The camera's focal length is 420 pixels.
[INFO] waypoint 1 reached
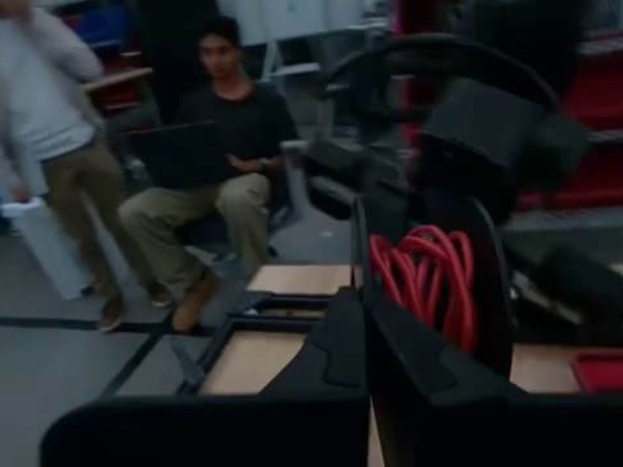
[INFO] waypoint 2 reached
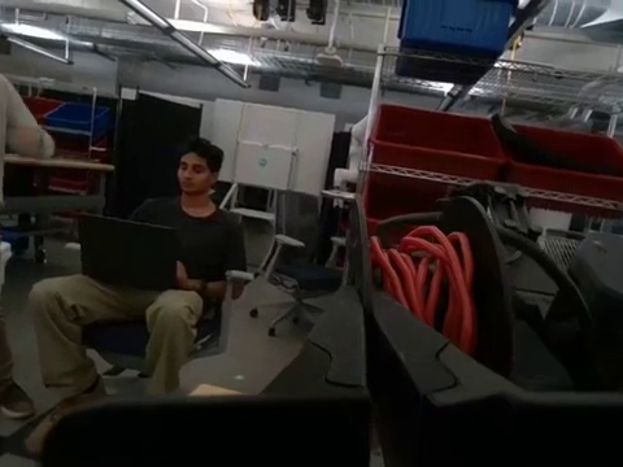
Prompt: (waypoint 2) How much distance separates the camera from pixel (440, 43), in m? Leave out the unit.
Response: 1.59

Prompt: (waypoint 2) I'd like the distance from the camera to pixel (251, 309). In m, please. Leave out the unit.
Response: 3.44

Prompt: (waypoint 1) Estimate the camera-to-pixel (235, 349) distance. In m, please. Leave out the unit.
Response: 0.64

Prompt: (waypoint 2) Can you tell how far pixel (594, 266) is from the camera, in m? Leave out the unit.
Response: 0.21

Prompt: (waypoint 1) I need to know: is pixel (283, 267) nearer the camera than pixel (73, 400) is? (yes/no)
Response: Yes

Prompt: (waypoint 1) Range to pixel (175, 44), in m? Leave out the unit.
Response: 3.75

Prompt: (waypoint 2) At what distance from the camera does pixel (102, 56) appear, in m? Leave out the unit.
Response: 5.37

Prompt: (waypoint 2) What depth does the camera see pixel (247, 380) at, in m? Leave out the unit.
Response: 2.30

